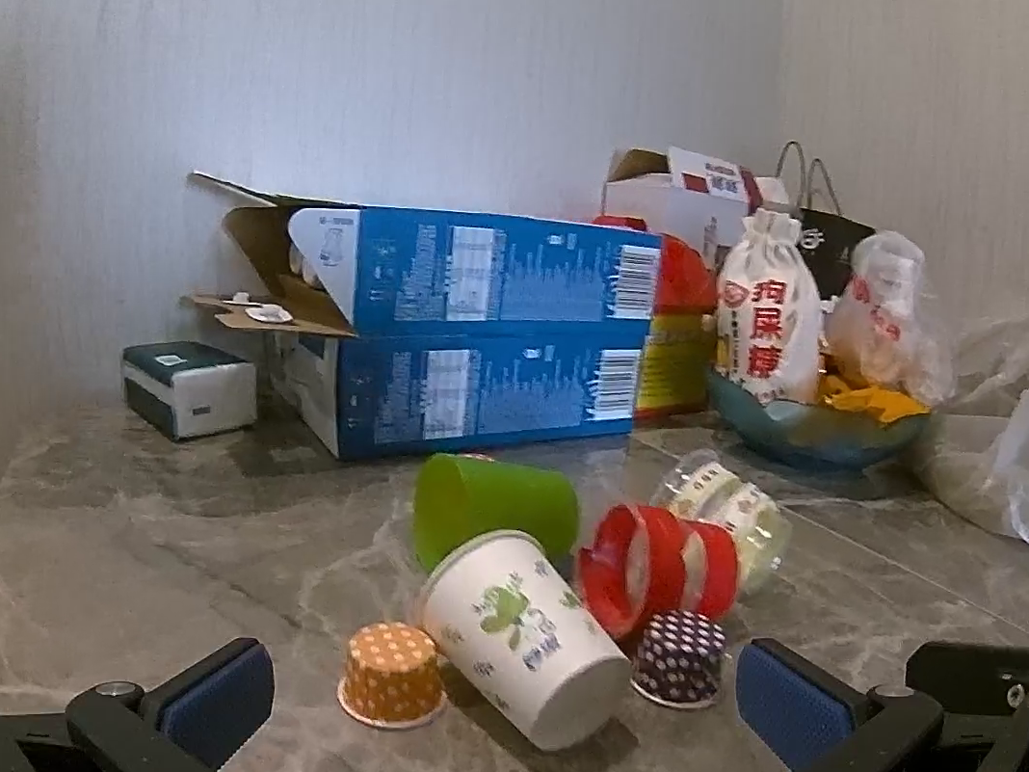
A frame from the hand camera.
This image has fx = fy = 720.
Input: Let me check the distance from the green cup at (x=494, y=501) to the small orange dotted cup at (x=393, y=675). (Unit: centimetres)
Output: about 13.0cm
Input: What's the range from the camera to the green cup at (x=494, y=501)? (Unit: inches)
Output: about 15.4in
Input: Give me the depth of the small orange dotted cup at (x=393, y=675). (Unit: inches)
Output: about 11.5in
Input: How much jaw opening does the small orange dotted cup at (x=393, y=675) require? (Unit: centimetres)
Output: about 4.3cm
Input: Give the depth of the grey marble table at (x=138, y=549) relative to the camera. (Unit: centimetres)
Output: about 41.3cm
